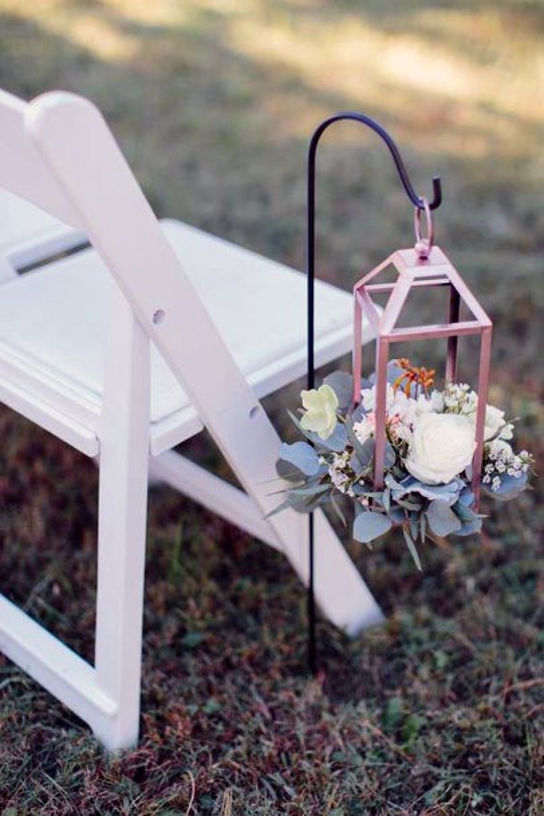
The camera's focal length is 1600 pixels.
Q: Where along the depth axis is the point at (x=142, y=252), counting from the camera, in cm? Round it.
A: 195cm
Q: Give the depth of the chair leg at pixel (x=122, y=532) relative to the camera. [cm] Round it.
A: 215cm
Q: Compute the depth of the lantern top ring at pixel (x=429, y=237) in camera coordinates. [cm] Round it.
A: 199cm
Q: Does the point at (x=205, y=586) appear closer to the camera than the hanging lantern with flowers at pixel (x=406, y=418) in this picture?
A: No
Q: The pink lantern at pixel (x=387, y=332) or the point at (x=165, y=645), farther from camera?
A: The point at (x=165, y=645)
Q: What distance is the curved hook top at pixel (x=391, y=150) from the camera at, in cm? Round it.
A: 201cm
